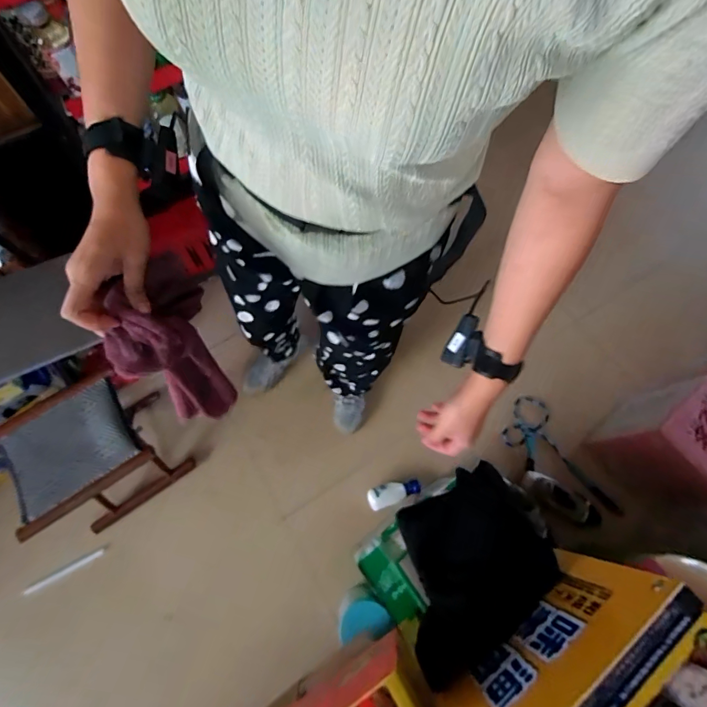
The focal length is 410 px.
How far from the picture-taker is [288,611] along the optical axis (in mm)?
1176

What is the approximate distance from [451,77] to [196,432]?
1.26 meters

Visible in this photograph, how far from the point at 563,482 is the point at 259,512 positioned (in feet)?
2.95

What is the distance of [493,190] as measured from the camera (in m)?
0.47

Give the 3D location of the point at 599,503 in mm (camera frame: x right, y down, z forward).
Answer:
(726, 436, 1318)

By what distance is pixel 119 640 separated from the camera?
1.10 m

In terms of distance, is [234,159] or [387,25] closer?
[387,25]

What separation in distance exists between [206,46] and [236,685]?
1.36 m

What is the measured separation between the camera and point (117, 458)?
93.8 centimetres

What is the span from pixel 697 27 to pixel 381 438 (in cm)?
123.5

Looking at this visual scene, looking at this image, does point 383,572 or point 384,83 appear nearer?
point 384,83

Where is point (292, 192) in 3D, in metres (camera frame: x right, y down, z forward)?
(-0.055, -0.145, 0.354)

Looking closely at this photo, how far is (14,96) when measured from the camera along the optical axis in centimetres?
95.5

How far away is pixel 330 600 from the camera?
117.8 cm

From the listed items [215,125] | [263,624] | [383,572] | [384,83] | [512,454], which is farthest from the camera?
[512,454]

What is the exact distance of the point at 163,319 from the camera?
0.42 metres

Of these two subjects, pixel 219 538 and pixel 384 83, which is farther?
pixel 219 538

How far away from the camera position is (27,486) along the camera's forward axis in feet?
2.89

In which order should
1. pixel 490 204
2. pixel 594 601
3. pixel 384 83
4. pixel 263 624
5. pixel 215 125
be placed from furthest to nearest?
pixel 263 624 > pixel 594 601 > pixel 490 204 > pixel 215 125 > pixel 384 83

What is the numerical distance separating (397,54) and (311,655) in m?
1.31

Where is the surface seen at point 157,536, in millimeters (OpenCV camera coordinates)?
(-560, 512, 1186)

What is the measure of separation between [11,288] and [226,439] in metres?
0.70

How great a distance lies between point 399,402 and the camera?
1372mm
